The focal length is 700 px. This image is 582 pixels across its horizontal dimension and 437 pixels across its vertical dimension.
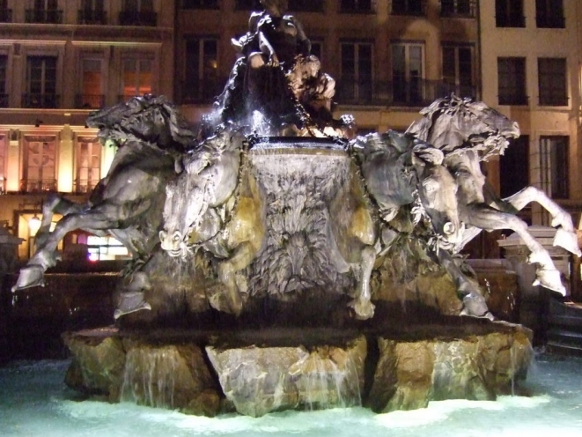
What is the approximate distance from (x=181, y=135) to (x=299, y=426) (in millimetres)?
4435

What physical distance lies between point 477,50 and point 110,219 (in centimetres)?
2725

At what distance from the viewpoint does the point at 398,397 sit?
271 inches

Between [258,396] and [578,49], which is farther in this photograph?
[578,49]

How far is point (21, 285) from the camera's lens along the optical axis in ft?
25.6

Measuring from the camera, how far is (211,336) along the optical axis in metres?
7.25

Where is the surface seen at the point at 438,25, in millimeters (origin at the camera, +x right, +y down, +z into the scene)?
(6806, -8946, 32243)

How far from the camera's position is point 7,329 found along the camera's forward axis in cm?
1332

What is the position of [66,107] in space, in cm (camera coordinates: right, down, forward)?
(-986, -489, 3062)

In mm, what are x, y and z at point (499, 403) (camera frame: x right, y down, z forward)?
(2203, 1957, 7350)

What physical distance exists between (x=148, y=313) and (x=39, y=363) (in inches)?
147

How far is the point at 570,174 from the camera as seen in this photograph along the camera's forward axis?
3096cm

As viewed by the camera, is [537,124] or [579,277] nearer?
[579,277]

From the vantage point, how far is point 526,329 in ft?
26.2

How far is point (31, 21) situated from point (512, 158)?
22271 millimetres

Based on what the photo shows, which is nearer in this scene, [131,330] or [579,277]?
[131,330]

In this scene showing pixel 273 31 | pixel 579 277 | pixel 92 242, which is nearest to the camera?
pixel 273 31

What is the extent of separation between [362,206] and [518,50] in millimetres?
26769

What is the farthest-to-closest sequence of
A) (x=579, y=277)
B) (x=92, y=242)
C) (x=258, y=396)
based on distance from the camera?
(x=92, y=242), (x=579, y=277), (x=258, y=396)

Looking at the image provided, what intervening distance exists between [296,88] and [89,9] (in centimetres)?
2357

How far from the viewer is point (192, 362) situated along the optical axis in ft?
22.9

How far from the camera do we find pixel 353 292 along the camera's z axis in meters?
8.79

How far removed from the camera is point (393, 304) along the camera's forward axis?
9.09 metres
